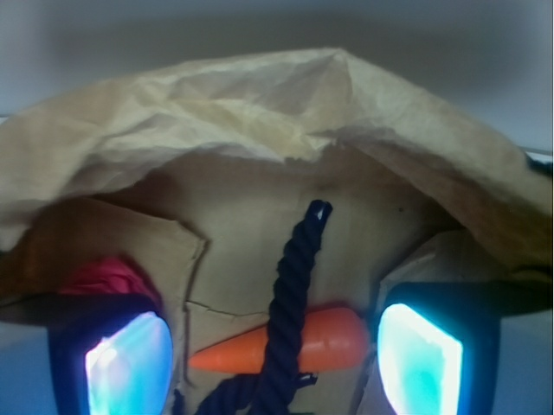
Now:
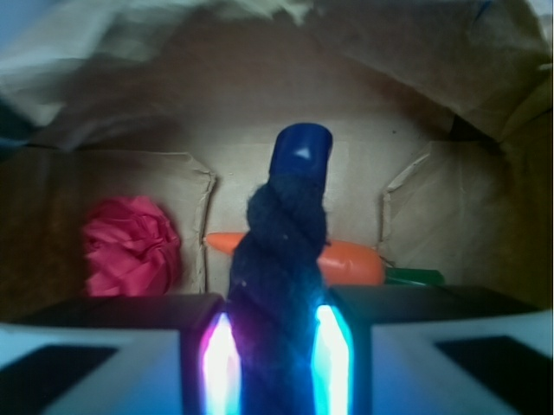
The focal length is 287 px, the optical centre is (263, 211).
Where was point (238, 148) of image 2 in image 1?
[232, 210]
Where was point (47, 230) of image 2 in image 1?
[22, 275]
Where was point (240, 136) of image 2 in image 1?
[235, 197]
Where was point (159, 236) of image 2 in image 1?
hidden
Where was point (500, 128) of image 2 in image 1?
[516, 266]
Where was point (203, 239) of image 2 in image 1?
[188, 302]
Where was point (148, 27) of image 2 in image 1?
[129, 163]
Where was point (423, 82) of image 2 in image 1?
[444, 200]
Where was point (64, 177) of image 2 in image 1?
[41, 221]
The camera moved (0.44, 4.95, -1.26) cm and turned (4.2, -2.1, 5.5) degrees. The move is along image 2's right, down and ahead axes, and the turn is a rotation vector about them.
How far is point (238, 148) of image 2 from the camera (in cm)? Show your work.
Match in image 1: (232, 210)
Lens distortion: small
With the camera's turn undone = (232, 210) rotated by (-4.2, 2.1, -5.5) degrees = (244, 233)
Disparity in y = 233 - 148 = 85 px
Pixels from centre = 233 - 211 = 22 px
Depth = (focal length * move down - pixels from centre * move ahead) / disparity = (287 * 4.95 - 22 * (-1.26)) / 85 = (1420.65 - (-27.72)) / 85 = 1448.37 / 85 = 17.0 cm
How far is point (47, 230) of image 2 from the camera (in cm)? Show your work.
Match in image 1: (22, 275)
Lens distortion: too large to triangulate
Depth by eye: about 16.7 cm
